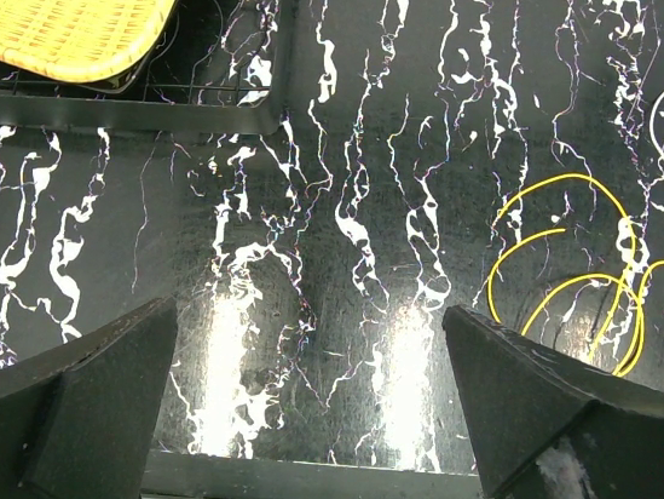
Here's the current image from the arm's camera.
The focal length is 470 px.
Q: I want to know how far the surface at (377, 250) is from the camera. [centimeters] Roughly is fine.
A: 36 cm
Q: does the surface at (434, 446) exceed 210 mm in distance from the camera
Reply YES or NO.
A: YES
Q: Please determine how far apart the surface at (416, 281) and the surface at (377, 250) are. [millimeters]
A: 38 mm
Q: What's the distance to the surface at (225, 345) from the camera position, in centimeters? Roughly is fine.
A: 35 cm
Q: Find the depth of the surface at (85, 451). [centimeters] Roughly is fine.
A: 9 cm
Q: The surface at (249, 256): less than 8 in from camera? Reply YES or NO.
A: NO
